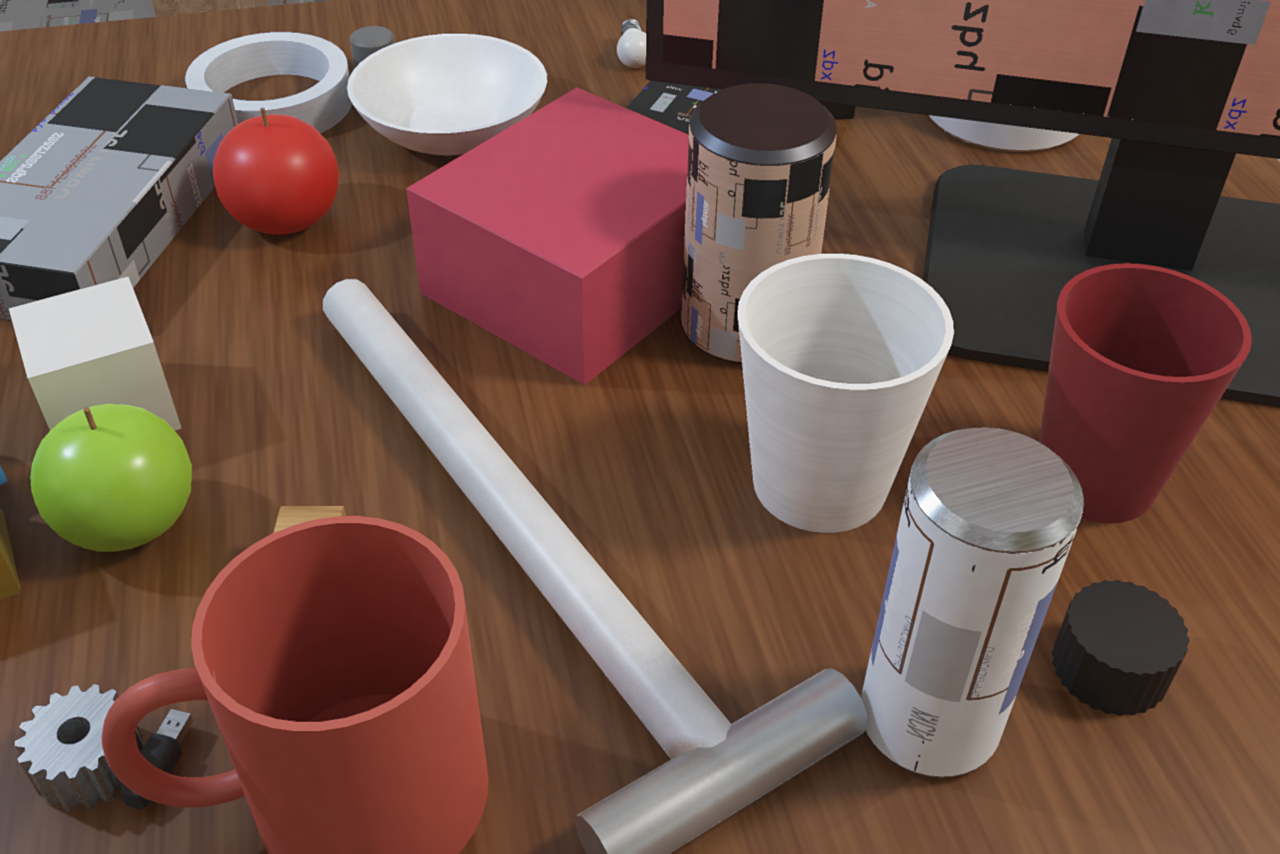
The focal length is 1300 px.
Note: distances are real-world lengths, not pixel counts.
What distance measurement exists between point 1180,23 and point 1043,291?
145 millimetres

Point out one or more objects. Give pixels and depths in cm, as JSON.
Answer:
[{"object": "cup", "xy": [1127, 407], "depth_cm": 51.3}]

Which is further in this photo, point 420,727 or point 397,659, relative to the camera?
point 397,659

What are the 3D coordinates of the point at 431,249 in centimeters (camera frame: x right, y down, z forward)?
(-10.5, -8.9, 65.1)

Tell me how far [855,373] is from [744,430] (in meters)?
0.062

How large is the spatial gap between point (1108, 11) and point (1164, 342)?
0.516 ft

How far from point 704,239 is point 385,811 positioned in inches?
11.93

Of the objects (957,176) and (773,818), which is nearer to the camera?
(773,818)

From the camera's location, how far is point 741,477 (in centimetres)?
58.7

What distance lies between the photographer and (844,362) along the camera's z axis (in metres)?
0.577

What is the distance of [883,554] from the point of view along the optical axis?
555 mm

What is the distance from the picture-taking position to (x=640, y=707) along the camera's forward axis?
478mm

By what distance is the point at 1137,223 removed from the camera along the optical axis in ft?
2.212

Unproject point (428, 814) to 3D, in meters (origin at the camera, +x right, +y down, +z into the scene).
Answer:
(-0.069, 0.127, 0.424)

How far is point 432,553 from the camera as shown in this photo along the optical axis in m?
0.420

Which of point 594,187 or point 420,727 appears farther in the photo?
point 594,187

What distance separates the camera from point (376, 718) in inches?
14.79

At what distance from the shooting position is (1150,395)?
1.654 ft
